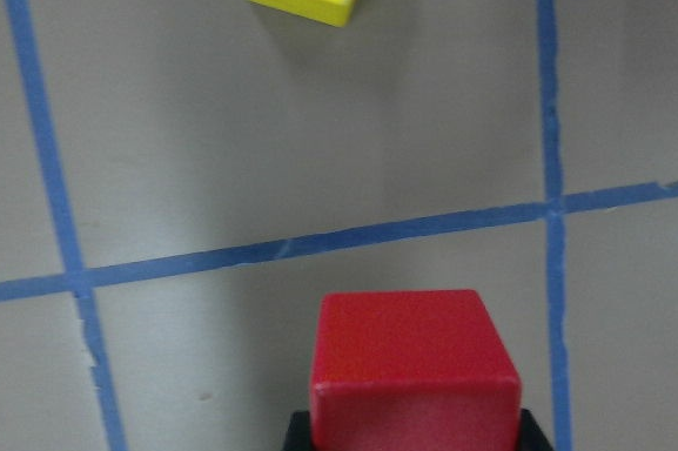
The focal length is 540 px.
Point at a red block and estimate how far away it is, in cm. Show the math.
Position in the image: (416, 381)
Opposite edges: (311, 407), (518, 407)
Size in the image = 518 − 311 = 207 px
Actual size ≈ 5.0 cm
Depth = focal length × actual size / size in the image = 540 × 5.0 / 207 = 13.0 cm
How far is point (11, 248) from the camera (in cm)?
26.8
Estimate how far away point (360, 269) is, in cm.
27.9
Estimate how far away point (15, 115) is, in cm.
25.7
